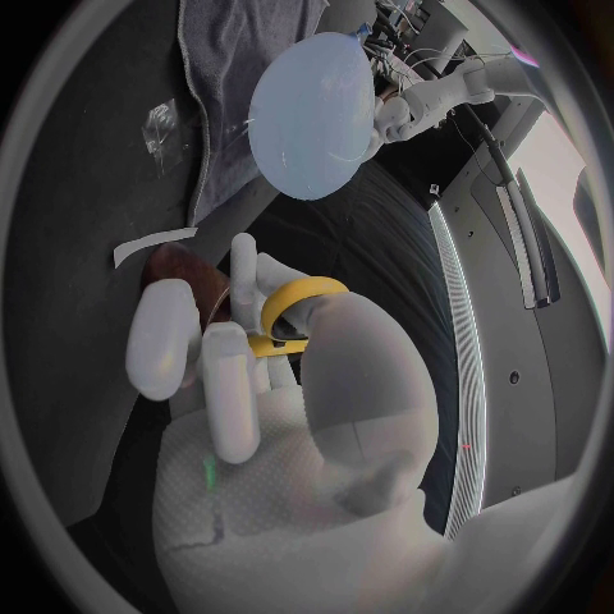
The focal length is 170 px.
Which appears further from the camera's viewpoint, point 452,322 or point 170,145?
point 452,322

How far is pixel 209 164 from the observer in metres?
0.161

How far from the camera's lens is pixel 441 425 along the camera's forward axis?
84.8 cm

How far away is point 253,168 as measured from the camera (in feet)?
0.943

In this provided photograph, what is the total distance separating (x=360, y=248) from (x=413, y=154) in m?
2.164

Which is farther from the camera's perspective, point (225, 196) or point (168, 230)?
point (225, 196)

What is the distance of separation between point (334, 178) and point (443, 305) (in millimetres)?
1780

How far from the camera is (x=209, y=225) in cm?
25.4

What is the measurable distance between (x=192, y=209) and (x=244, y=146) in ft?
0.419

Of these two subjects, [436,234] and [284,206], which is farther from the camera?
[436,234]

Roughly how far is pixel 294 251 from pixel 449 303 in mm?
1672

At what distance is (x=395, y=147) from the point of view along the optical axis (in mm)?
1965

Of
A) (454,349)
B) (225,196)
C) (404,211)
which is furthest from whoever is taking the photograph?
(404,211)

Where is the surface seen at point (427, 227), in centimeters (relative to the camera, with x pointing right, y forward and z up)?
(176.3, 195.1, 89.6)

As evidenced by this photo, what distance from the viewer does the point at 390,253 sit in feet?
4.128

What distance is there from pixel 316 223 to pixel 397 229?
969mm

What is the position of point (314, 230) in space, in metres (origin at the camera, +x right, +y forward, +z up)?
(0.068, 0.988, 0.361)

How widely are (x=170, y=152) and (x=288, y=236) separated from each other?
799 mm

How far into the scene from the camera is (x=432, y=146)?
5.525 feet

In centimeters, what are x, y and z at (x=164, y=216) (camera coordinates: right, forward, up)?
(-16.3, 15.4, 8.5)

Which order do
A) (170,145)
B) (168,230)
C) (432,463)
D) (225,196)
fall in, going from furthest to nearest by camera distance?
(432,463) > (225,196) > (168,230) > (170,145)

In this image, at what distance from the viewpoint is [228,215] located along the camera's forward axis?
0.295 meters

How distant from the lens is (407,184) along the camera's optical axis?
222.8cm
